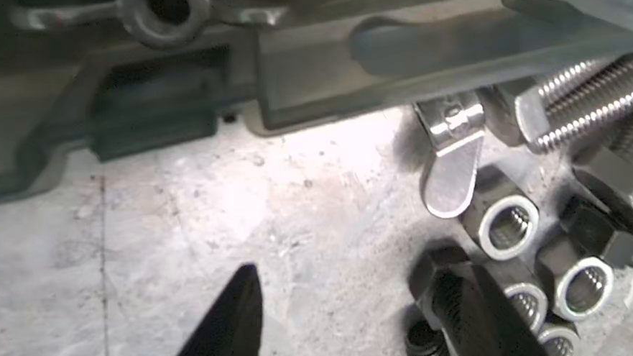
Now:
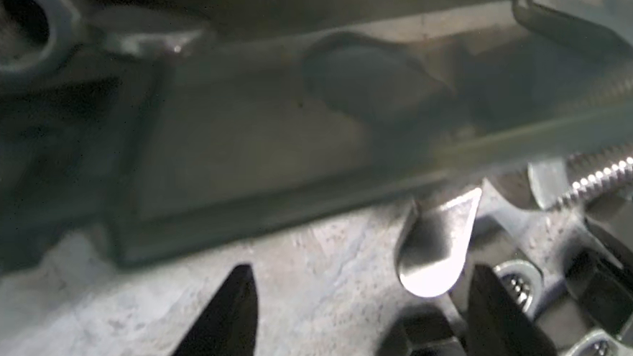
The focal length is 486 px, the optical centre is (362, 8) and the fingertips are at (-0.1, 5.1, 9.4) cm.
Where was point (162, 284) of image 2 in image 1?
[246, 213]
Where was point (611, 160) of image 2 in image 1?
[584, 111]
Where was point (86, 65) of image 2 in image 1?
[208, 37]
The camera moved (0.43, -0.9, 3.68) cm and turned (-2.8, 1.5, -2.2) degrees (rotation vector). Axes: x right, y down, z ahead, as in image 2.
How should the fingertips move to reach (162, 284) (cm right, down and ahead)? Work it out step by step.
In image 1: (246, 213)
Lens distortion: small
Without the rotation = (246, 213) rotated by (2.8, -1.5, 2.2) degrees = (228, 182)
Parallax in y = 182 − 284 = -102 px
Pixels from centre = 182 − 8 = 174 px
Depth = (focal length × move down − pixels from centre × move ahead) / parallax = (486 × (-0.9) − 174 × 3.68) / (-102) = (-437.4 − 640.32) / (-102) = -1077.72 / (-102) = 10.6 cm
Right of the camera ≈ -4.4 cm
Down from the camera ≈ 5.6 cm
Offset = (right, down, depth) − fingertips = (-4.4, 5.6, 10.6) − (-0.1, 5.1, 9.4) = (-4.3, 0.5, 1.2) cm
Between the fingers? maybe
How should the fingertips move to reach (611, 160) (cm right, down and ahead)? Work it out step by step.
In image 1: (584, 111)
Lens distortion: small
Without the rotation = (584, 111) rotated by (2.8, -1.5, 2.2) degrees = (563, 93)
Parallax in y = 93 − 160 = -67 px
Pixels from centre = 93 − 8 = 85 px
Depth = (focal length × move down − pixels from centre × move ahead) / parallax = (486 × (-0.9) − 85 × 3.68) / (-67) = (-437.4 − 312.8) / (-67) = -750.2 / (-67) = 11.2 cm
Right of the camera ≈ 5.8 cm
Down from the camera ≈ 3.3 cm
Offset = (right, down, depth) − fingertips = (5.8, 3.3, 11.2) − (-0.1, 5.1, 9.4) = (5.9, -1.8, 1.8) cm
Between the fingers? no
